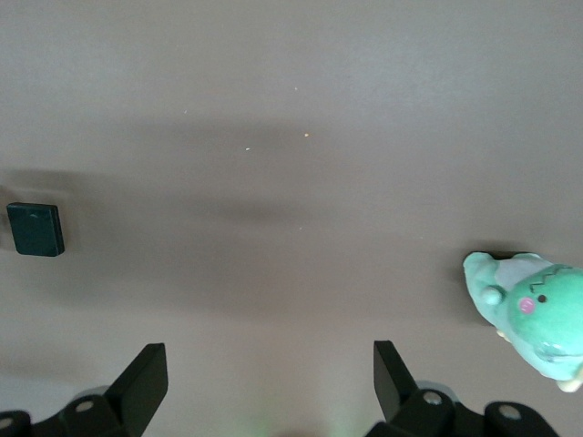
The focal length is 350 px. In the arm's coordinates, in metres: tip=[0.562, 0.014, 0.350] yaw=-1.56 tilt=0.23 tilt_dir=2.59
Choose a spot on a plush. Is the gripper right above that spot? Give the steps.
Plush: at (529, 296)
Going straight down, the gripper lands at: (314, 185)
Offset right in the picture ~ 0.238 m
Offset up in the picture ~ -0.088 m
Picture right, in the arm's axes = (cos(yaw), sin(yaw)) = (cos(-1.56), sin(-1.56)) = (0.011, -1.000)
Picture up, in the arm's axes = (-sin(yaw), cos(yaw)) = (1.000, 0.011)
Move = offset right * picture right + offset up * picture up = 0.238 * (0.011, -1.000) + (-0.088) * (1.000, 0.011) = (-0.085, -0.239) m
Target = tip + move = (0.562, 0.014) + (-0.085, -0.239) = (0.477, -0.225) m
Length of the move = sqrt((-0.085)**2 + (-0.239)**2) = 0.254 m
Lined up (within 0.02 m)? 0.254 >= 0.02, so no
